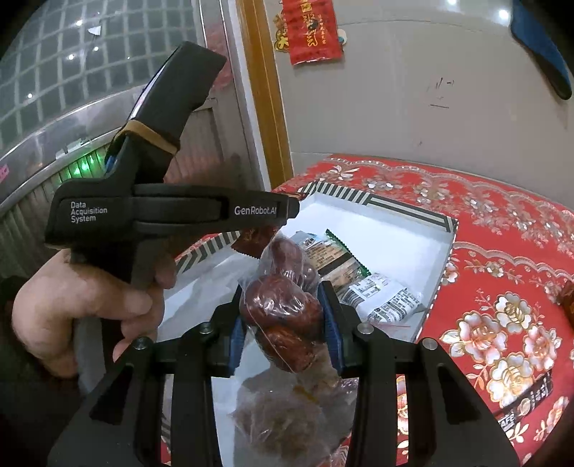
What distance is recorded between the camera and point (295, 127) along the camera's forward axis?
63.6 centimetres

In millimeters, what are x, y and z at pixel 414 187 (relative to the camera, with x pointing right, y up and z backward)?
(245, 89, -358)

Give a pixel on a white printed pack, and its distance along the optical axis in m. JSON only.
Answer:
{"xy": [386, 302], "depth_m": 0.154}

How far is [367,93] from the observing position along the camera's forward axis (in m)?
0.46

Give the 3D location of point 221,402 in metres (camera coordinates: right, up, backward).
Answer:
(-0.046, -0.124, -0.125)

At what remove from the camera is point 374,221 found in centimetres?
28.1

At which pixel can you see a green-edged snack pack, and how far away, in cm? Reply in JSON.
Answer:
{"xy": [335, 257], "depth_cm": 19.7}

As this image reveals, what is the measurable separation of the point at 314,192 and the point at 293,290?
27.0 centimetres

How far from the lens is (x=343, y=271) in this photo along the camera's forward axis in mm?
188

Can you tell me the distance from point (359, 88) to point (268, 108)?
0.885 feet

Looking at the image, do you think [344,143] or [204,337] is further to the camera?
[344,143]

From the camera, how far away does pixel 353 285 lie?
6.85 inches

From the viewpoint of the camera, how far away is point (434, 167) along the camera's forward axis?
42.8cm

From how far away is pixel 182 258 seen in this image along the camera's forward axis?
224 mm

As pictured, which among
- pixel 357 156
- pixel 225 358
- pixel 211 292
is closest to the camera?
pixel 225 358

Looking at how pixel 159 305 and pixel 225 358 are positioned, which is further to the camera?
pixel 159 305

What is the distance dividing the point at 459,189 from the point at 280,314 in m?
0.44

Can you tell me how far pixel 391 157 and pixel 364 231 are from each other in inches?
14.50

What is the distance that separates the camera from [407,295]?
6.20 inches
